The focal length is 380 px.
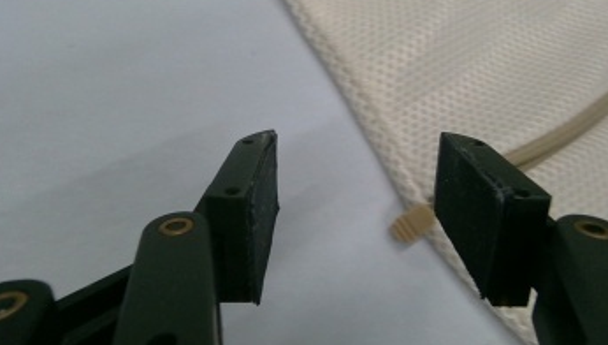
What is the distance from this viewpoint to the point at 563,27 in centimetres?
22.4

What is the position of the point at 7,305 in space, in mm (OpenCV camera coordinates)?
(-43, 19, 58)

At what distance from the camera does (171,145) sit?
0.494ft

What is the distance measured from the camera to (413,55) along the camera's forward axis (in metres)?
0.19

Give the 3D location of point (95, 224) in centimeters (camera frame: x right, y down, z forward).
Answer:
(-7.2, 1.8, 13.5)

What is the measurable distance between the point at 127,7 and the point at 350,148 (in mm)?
115

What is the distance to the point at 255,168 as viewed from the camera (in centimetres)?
8.7

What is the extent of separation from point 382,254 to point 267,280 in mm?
47

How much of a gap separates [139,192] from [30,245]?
0.04 metres

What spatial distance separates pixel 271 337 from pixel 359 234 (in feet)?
0.16

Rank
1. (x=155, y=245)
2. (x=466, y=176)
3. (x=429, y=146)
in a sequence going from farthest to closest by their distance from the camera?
1. (x=429, y=146)
2. (x=466, y=176)
3. (x=155, y=245)

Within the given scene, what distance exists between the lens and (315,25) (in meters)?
0.18

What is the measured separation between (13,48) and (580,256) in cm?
19.1

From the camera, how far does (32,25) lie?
15.4 cm

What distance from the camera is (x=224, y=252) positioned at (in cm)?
7.9

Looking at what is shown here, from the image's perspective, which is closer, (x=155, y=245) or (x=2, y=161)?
(x=155, y=245)

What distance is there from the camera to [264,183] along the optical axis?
92mm

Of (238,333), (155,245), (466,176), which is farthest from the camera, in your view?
(238,333)

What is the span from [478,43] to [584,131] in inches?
2.99

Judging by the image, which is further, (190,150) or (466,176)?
(190,150)

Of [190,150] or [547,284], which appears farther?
[190,150]

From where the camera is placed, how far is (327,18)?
185 millimetres

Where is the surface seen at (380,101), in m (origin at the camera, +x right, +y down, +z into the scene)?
(0.036, -0.034, 0.178)
